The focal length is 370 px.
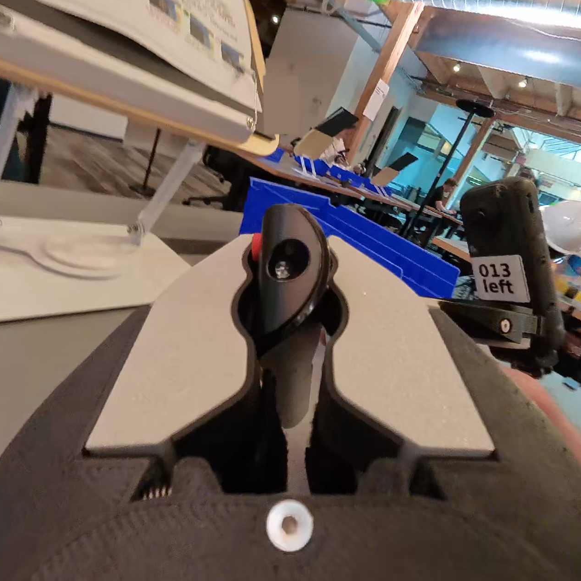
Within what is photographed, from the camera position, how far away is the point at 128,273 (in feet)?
1.186

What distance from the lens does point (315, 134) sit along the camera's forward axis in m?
2.640

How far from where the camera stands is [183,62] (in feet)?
1.005

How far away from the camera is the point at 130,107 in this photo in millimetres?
267

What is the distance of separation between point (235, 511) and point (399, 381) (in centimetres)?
3.9

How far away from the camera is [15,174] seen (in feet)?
5.438

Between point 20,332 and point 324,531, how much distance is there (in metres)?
0.271

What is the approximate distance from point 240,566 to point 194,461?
0.018 metres

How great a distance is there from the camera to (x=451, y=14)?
4.027 meters

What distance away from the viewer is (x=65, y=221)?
0.403 m

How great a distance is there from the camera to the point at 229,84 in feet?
1.163

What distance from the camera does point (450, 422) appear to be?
68 mm

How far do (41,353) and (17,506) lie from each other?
0.721 ft

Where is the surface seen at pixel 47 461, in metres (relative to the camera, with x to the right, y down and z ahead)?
(-0.040, 0.027, 0.062)

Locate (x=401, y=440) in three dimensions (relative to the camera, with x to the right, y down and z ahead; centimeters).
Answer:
(1.9, 2.5, 6.5)

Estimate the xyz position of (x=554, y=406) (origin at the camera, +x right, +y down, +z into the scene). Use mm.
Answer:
(166, 71, 239)
